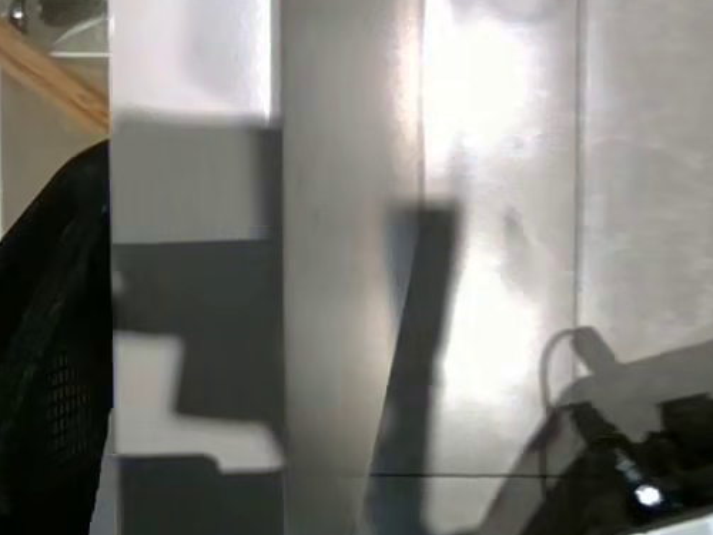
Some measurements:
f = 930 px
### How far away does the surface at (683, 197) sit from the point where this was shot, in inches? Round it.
32

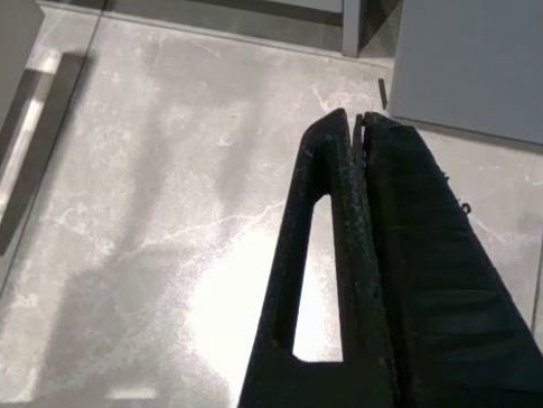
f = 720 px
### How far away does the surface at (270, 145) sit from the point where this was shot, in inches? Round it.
32

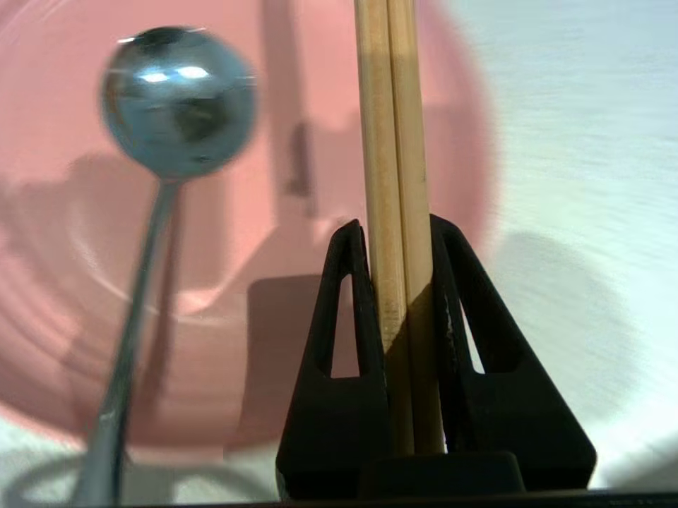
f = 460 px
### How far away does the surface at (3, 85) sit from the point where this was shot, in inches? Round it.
6

